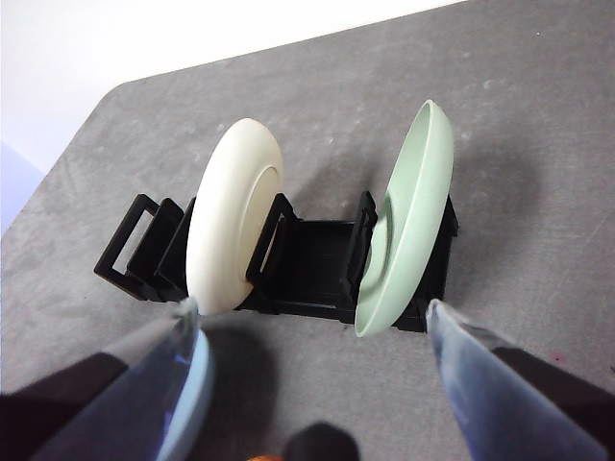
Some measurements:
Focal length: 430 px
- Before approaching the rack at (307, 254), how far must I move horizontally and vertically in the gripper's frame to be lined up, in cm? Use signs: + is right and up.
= -0.7, -13.4
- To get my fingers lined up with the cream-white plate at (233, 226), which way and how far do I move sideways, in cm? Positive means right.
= -6.7
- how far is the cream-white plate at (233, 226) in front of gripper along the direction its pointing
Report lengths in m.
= 0.219
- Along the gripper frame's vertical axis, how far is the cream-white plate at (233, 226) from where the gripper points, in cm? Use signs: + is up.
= -5.5
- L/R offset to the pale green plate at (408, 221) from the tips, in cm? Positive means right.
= 5.8
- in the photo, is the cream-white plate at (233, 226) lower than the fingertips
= no
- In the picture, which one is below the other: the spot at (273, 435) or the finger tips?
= the spot at (273, 435)
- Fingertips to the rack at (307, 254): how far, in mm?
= 363
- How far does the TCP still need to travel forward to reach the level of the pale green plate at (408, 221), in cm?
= 13.5
